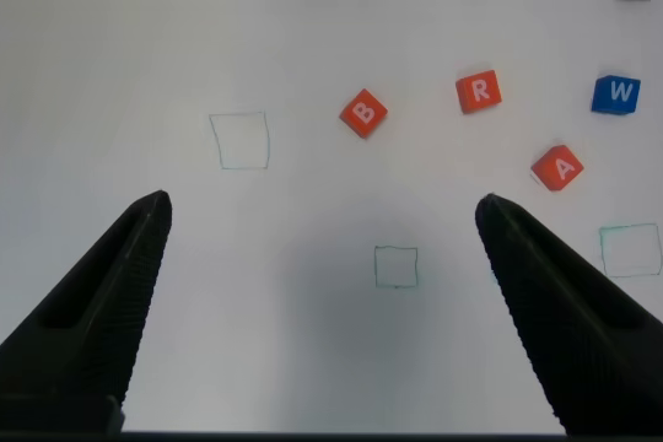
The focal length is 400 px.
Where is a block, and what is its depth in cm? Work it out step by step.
Position in the image: (614, 100)
Endpoints: (612, 113), (619, 76)
Size in pixels = √((619 − 612)² + (113 − 76)²) = 38 px
Real size ≈ 3.3 cm
Depth = focal length × real size / size in pixels = 400 × 3.3 / 38 = 34.7 cm
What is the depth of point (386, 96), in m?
0.36
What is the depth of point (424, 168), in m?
0.36
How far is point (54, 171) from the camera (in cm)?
35.0
